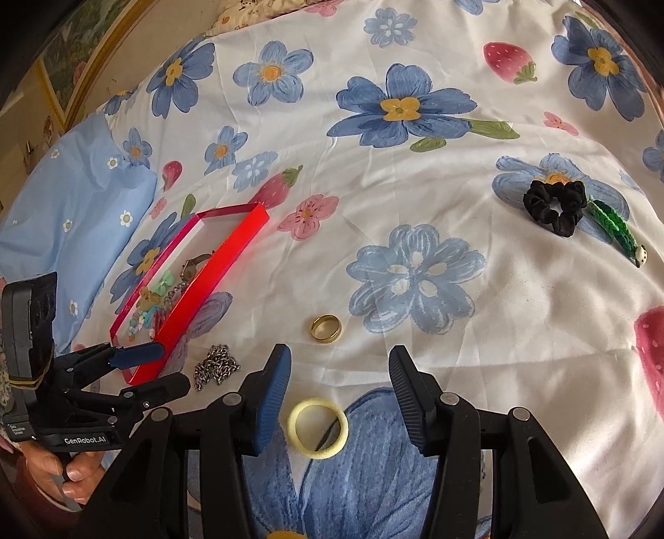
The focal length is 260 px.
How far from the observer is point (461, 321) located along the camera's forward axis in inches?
6.08

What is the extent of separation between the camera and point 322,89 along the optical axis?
421 mm

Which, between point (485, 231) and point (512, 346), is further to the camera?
point (485, 231)

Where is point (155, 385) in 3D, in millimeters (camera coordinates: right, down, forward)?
(-124, 69, 132)

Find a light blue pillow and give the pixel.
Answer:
(71, 216)

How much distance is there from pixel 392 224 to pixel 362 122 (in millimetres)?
311

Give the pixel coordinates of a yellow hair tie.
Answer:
(318, 427)

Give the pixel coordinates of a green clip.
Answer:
(614,230)

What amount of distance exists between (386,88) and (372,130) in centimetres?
12.9

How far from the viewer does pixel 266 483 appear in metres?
0.115

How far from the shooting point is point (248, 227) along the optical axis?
0.313m

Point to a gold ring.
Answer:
(327, 328)

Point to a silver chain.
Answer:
(216, 367)

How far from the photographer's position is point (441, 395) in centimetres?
7.7

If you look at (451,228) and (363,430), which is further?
(451,228)

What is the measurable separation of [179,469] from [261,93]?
0.626 m

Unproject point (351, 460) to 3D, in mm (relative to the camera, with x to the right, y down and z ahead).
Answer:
(8, 96, 115)

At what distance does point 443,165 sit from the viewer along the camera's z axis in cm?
26.3

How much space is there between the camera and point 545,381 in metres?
0.103

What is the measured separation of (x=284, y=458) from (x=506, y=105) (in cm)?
57.1

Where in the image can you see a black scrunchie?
(556, 205)

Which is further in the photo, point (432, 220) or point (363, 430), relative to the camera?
point (432, 220)

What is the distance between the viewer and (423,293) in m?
0.180
